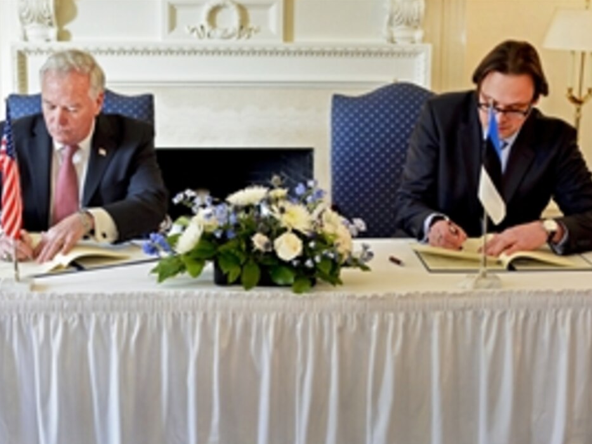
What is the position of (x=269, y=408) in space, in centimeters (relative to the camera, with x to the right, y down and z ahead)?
(-5, 37, 180)

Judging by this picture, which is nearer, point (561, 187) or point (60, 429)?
point (60, 429)

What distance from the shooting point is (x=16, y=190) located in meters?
1.89

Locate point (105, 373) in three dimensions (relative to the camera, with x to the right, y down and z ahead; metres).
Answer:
(-0.38, 0.30, 1.80)

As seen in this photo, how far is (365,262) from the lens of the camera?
200cm

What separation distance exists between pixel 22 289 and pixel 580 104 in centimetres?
311

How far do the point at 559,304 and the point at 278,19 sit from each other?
8.47ft

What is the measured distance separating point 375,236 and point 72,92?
1357 millimetres

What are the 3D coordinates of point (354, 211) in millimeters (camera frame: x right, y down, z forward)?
(206, -37, 3219)

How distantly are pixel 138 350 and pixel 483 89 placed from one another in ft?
3.75

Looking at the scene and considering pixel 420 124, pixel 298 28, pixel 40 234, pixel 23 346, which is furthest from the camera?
pixel 298 28

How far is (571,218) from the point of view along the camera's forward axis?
2.25 m

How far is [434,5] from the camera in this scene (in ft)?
13.9

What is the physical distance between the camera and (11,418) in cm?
180

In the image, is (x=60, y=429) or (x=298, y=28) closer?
(x=60, y=429)

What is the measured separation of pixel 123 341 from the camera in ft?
5.87

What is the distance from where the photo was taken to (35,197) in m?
2.44

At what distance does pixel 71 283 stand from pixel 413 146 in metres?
1.14

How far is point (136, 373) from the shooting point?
179 cm

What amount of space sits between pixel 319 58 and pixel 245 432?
2.63m

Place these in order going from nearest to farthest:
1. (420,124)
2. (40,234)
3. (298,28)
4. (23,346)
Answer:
(23,346)
(40,234)
(420,124)
(298,28)

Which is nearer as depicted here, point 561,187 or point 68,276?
point 68,276

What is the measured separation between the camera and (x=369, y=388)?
1.82 m
